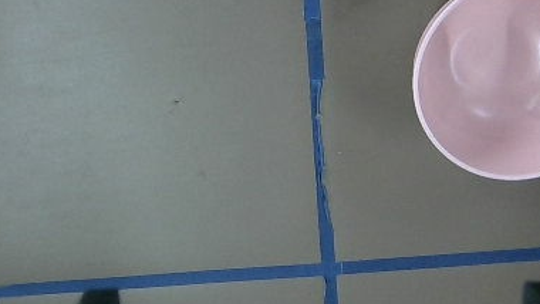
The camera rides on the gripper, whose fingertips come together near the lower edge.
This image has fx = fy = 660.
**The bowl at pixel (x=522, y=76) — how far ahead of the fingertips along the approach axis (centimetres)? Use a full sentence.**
To be level with the bowl at pixel (x=522, y=76), the gripper must still advance 25.8 cm.

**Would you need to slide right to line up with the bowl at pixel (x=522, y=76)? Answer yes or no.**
Yes

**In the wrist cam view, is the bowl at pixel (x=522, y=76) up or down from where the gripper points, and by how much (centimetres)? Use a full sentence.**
To bring the jaws onto the bowl at pixel (x=522, y=76) vertically in the wrist view, the gripper should travel 2.3 cm up.

